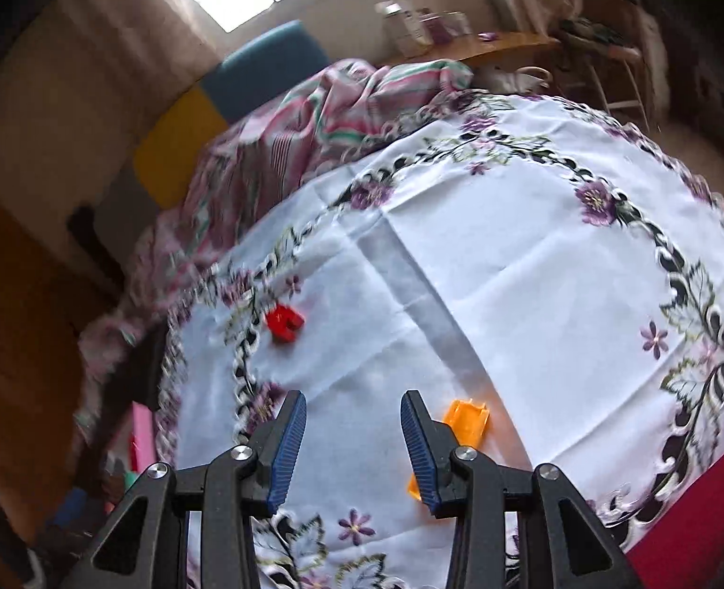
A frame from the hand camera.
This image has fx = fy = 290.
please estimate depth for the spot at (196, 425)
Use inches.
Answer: around 11.2 in
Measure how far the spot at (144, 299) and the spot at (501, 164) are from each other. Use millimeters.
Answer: around 899 mm
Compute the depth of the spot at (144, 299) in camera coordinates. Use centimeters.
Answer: around 67.2 cm
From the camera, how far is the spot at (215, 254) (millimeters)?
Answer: around 636 mm
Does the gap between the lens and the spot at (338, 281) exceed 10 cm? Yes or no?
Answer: yes
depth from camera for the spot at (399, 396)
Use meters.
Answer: around 0.207 m
